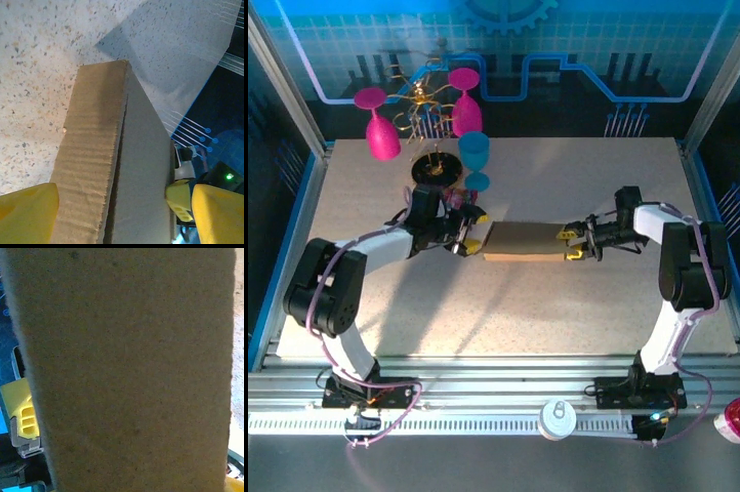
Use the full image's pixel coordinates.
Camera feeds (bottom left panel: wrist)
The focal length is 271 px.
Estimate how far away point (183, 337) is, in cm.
5.5
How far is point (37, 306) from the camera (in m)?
0.044
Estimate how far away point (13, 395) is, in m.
0.241
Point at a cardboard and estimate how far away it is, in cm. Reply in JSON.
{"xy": [126, 360], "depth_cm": 5.2}
